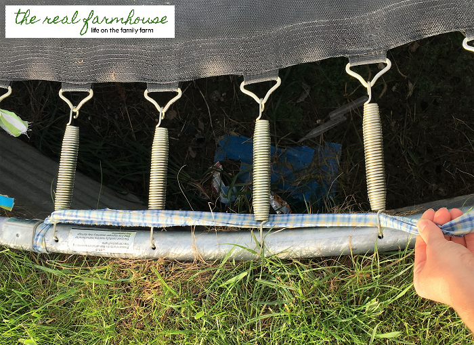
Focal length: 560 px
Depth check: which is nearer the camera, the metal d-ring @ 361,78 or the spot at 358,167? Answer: metal d-ring @ 361,78
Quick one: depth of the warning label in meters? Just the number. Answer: 0.736
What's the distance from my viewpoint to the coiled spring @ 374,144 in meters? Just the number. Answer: 0.710
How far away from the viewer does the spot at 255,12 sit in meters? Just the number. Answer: 0.762
